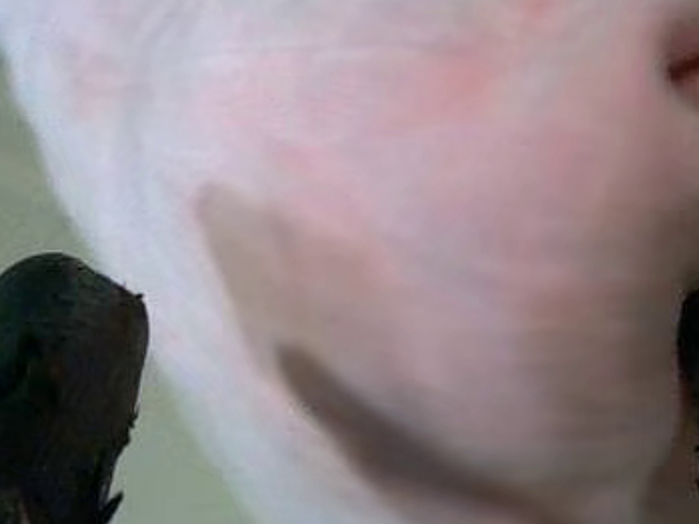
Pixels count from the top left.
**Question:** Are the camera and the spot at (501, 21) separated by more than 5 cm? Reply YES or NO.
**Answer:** YES

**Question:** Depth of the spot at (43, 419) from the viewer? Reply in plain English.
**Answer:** Looking through the camera, the spot at (43, 419) is about 7.1 cm away.

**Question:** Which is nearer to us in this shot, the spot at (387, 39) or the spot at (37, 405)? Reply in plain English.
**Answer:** Of the spot at (37, 405) and the spot at (387, 39), the one nearer the lens is the spot at (37, 405).

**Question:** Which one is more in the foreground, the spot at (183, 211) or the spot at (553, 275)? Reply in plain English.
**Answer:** Of the two, the spot at (183, 211) and the spot at (553, 275), the one nearest the camera is the spot at (553, 275).

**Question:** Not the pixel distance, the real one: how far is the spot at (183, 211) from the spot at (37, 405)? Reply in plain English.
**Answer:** The spot at (183, 211) and the spot at (37, 405) sit about 8.0 cm from each other.

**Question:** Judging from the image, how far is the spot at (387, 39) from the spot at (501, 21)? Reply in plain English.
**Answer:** The distance of the spot at (387, 39) from the spot at (501, 21) is about 1.6 cm.

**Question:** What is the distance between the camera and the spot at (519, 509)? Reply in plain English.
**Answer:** The estimated depth of the spot at (519, 509) from the camera is 11.5 cm.

